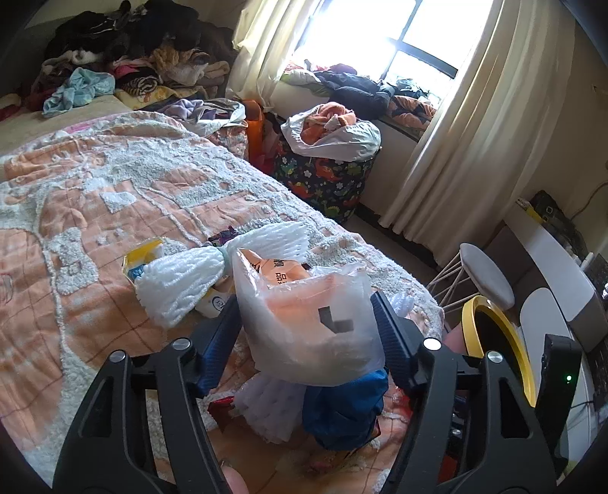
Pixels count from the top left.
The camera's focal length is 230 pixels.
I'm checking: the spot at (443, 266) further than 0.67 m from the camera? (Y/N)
Y
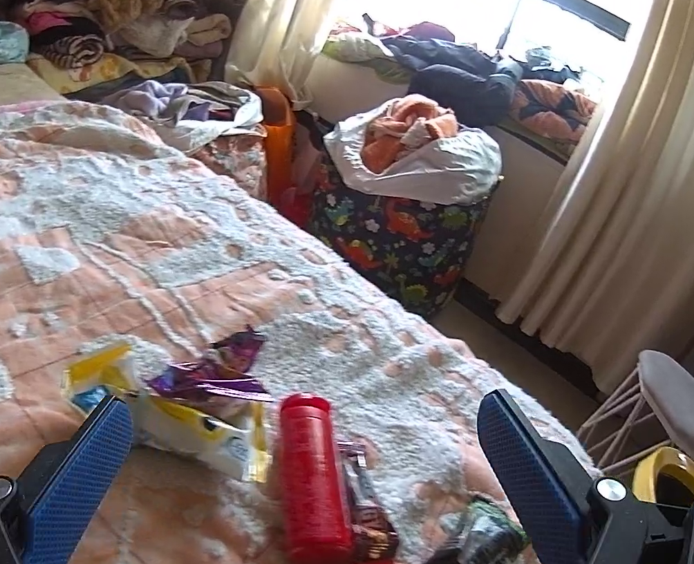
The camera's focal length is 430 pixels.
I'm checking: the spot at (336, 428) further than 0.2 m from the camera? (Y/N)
Y
